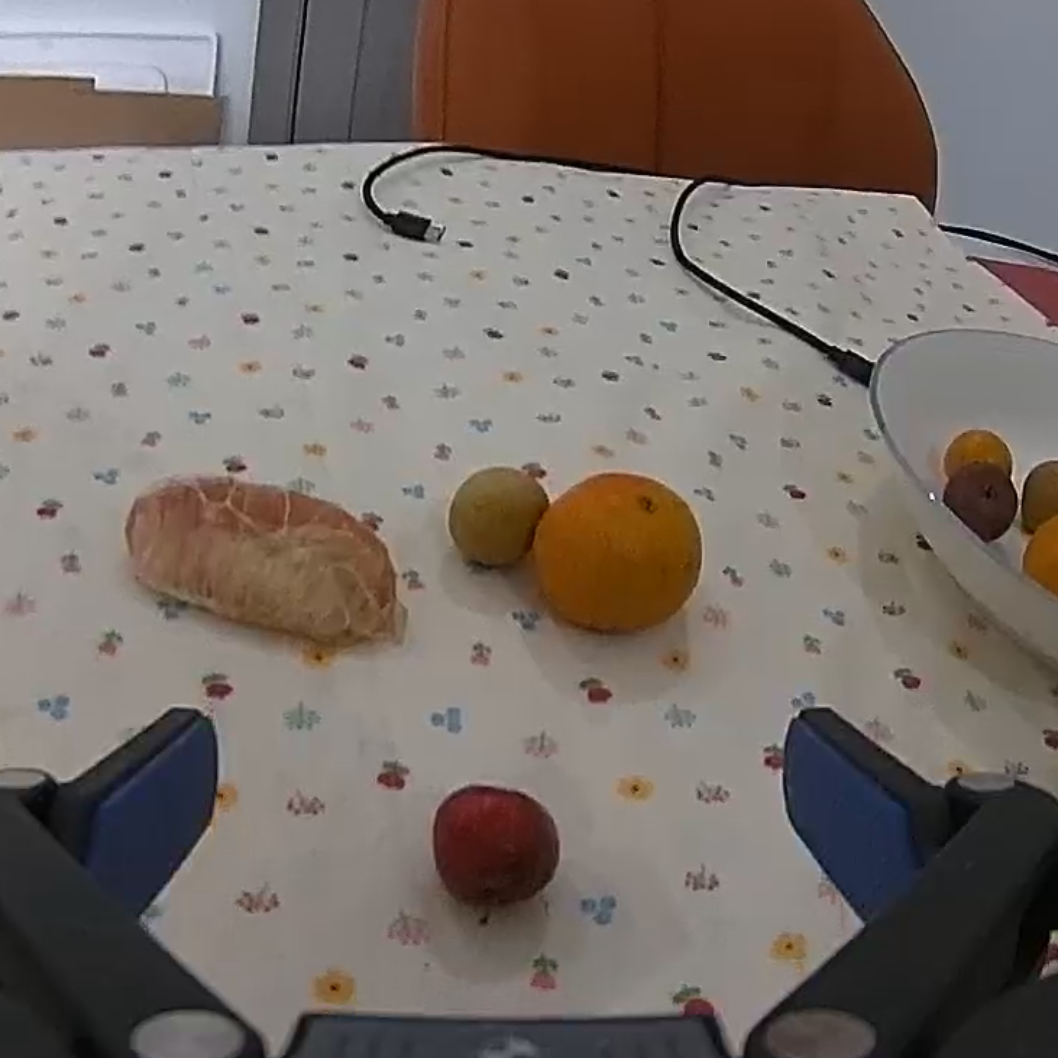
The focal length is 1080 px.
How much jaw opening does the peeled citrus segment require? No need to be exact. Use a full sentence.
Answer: A gripper closing on the peeled citrus segment needs an opening of about 4 cm.
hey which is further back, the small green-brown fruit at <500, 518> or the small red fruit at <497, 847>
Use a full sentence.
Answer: Ranking the small green-brown fruit at <500, 518> and the small red fruit at <497, 847> by depth, the farther comes out as the small green-brown fruit.
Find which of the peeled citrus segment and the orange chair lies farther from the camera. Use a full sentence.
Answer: Checking the peeled citrus segment against the orange chair, the farther from the camera turns out to be the orange chair.
